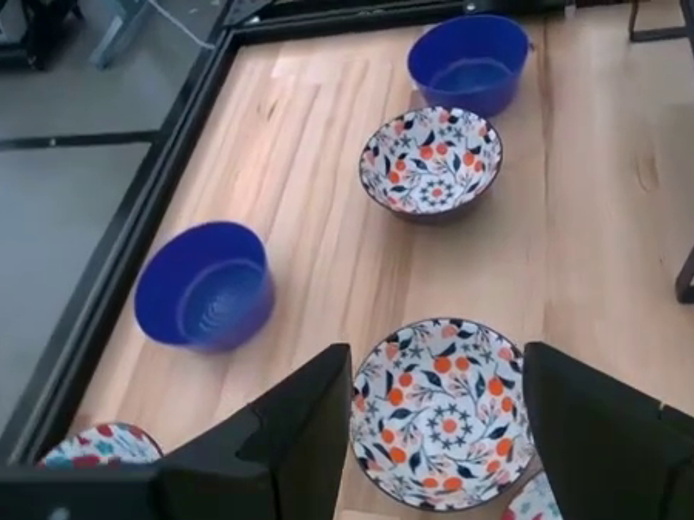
Q: Suppose the arm on whichever side of the frame is closer handles the blue bowl at x=204, y=293. Is that the left-side arm?
A: Yes
Q: Which side of the blue bowl at x=204, y=293 do I nudge, right or left, so it ends up closer to the middle of the image?
A: Left
